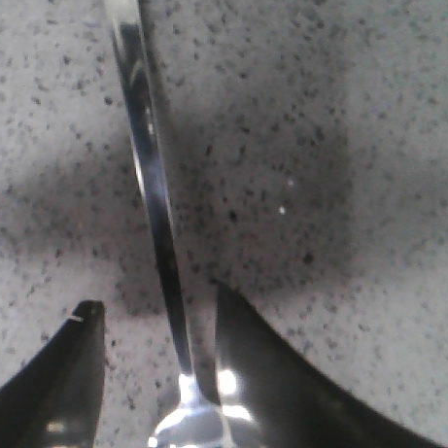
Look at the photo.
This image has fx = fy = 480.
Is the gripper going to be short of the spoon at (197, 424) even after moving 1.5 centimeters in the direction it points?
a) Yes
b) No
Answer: a
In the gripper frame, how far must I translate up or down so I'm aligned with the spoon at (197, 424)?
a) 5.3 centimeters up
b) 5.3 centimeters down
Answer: b
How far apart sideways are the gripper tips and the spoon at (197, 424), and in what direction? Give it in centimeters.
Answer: 1.1 centimeters to the right
